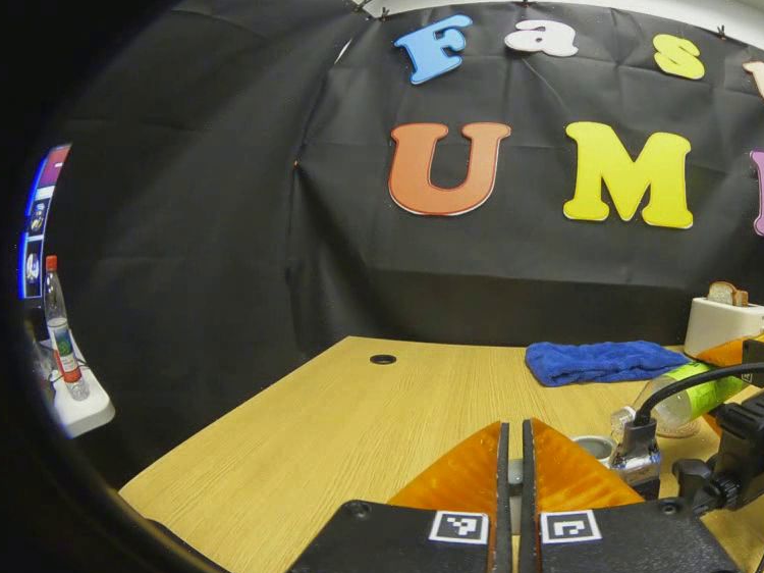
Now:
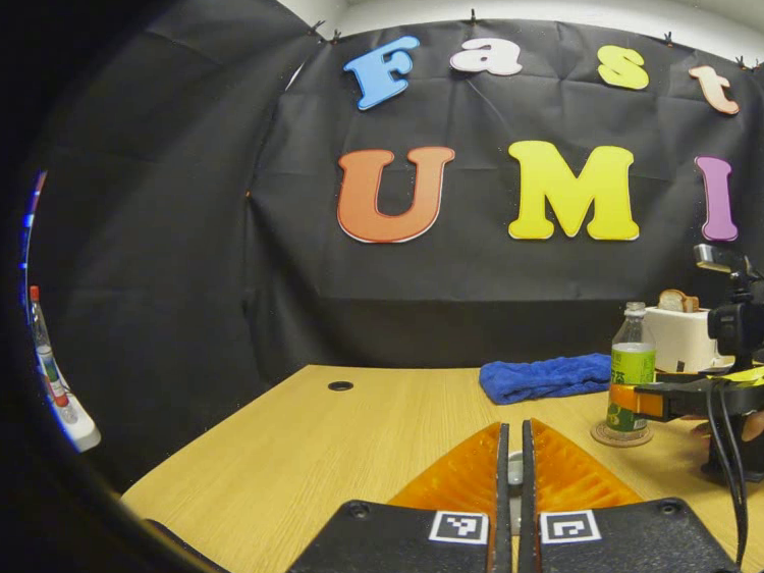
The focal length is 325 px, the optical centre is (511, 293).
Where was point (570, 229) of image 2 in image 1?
[625, 213]
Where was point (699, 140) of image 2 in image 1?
[754, 134]
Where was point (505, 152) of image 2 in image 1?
[563, 132]
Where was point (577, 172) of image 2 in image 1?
[634, 156]
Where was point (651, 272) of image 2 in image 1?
[703, 262]
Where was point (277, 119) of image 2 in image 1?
[326, 91]
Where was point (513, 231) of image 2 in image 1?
[568, 211]
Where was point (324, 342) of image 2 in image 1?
[369, 313]
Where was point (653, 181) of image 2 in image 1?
[709, 172]
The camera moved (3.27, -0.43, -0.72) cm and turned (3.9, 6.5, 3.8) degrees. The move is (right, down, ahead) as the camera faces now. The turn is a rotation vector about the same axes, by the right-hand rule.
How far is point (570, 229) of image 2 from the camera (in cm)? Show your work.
Match in image 1: (625, 213)
Lens distortion: too large to triangulate
Estimated depth ≈ 76.4 cm
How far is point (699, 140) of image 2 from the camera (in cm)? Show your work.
Match in image 1: (754, 134)
Lens distortion: too large to triangulate
Estimated depth ≈ 80.3 cm
